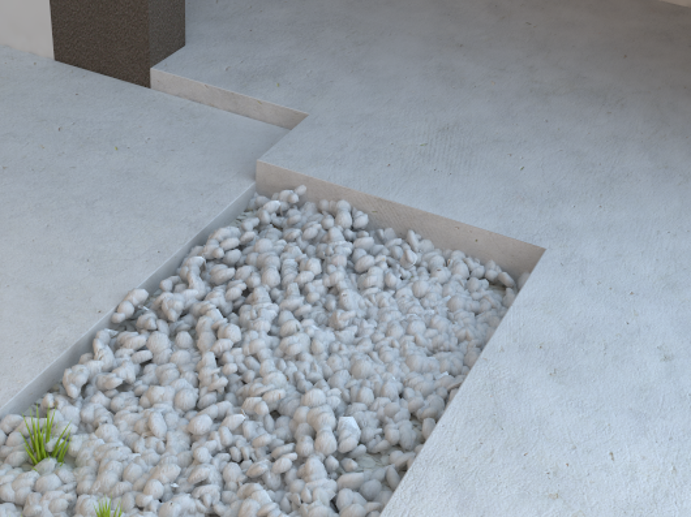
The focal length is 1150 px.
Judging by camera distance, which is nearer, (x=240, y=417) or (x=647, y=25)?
(x=240, y=417)

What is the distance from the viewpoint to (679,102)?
3098 mm

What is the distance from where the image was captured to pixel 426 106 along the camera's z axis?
297 cm

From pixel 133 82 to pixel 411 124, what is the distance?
77 cm

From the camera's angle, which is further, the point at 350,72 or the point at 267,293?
the point at 350,72

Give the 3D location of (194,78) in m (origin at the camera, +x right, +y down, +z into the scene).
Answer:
(-0.39, -0.47, 3.00)

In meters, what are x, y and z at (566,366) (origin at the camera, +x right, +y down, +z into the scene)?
(0.41, 0.20, 2.13)

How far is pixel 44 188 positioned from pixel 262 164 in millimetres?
498

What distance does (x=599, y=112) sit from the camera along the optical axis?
9.88 ft

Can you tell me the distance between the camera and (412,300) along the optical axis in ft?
7.88

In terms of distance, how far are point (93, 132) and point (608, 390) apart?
145 cm

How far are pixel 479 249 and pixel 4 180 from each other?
1091 millimetres

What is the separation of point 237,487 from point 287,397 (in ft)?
0.75

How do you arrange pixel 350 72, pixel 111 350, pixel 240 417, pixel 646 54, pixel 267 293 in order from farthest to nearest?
pixel 646 54
pixel 350 72
pixel 267 293
pixel 111 350
pixel 240 417

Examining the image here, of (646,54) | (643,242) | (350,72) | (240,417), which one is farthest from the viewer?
(646,54)

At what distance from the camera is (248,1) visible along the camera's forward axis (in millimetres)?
3454

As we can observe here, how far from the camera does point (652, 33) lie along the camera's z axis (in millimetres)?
3479

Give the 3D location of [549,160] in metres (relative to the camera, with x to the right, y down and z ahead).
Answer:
(0.49, -0.23, 2.78)

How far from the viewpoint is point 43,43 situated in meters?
3.16

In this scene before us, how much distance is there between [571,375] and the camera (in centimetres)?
211

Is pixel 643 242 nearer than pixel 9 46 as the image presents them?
Yes

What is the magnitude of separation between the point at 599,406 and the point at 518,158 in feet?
2.93

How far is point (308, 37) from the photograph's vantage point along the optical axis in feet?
10.7
